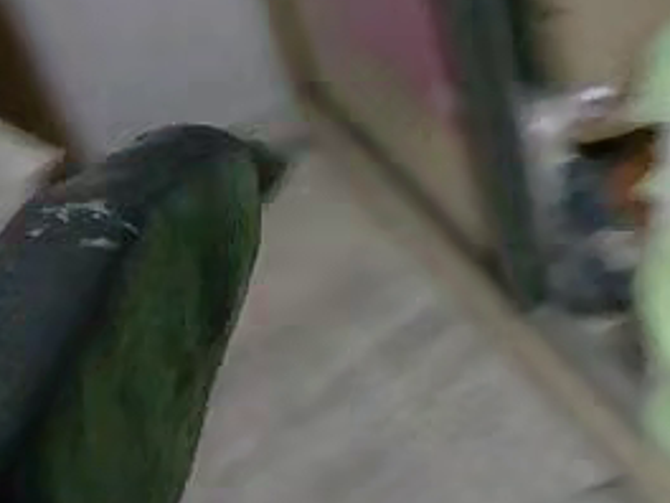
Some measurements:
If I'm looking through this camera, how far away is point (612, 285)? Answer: 103.4 cm.
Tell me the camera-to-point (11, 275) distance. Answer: 7.1 cm.
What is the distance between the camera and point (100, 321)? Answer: 6.9 cm.
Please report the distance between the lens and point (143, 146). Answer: 8.9 cm.
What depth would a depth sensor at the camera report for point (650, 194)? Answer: 81.8 cm.
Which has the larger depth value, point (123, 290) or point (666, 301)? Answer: Point (666, 301).
